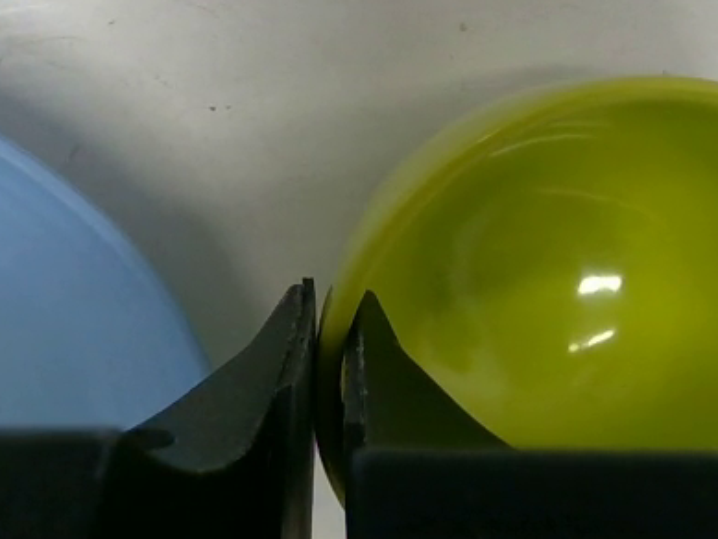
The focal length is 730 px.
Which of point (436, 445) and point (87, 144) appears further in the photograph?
point (87, 144)

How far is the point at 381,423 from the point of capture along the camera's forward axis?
0.081 metres

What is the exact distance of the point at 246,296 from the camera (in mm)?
183

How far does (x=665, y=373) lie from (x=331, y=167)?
96 millimetres

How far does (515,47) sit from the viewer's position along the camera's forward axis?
17.6 cm

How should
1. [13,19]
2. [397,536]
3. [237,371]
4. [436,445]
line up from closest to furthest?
1. [397,536]
2. [436,445]
3. [237,371]
4. [13,19]

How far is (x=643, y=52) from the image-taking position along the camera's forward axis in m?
0.187

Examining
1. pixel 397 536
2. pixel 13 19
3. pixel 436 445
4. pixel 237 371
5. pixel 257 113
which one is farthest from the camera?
pixel 257 113

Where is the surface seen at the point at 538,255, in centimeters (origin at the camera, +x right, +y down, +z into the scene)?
(4.4, -0.4, 17.9)

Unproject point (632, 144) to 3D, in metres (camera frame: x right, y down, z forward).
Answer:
(0.060, -0.027, 0.156)

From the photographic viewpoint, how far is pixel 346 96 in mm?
169

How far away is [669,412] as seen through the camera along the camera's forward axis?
177 mm

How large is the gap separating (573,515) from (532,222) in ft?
0.485

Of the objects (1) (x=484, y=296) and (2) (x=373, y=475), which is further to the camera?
(1) (x=484, y=296)

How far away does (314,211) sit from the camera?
178 millimetres

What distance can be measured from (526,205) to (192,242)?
0.080m

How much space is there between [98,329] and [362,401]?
92mm

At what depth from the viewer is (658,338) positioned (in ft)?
0.590

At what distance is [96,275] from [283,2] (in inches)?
2.81

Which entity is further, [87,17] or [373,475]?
[87,17]

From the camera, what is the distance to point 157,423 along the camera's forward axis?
0.082 meters

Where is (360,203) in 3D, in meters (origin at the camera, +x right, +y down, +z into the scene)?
(0.000, -0.017, 0.181)

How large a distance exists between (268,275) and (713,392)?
110 millimetres
